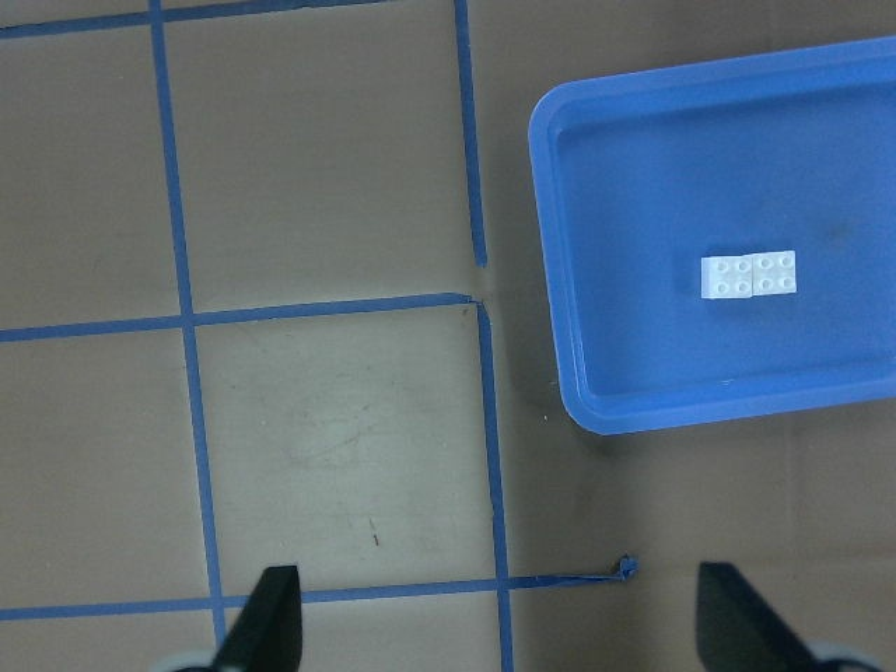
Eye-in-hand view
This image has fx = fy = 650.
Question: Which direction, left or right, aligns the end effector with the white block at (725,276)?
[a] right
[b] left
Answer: [a] right

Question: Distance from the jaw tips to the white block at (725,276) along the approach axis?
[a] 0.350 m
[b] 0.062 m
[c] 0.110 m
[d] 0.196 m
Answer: [a] 0.350 m

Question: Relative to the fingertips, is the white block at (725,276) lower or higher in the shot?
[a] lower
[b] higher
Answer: [b] higher

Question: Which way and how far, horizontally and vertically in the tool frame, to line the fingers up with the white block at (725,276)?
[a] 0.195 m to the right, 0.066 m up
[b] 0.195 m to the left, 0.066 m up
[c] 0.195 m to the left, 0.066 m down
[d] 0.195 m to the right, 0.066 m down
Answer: [a] 0.195 m to the right, 0.066 m up

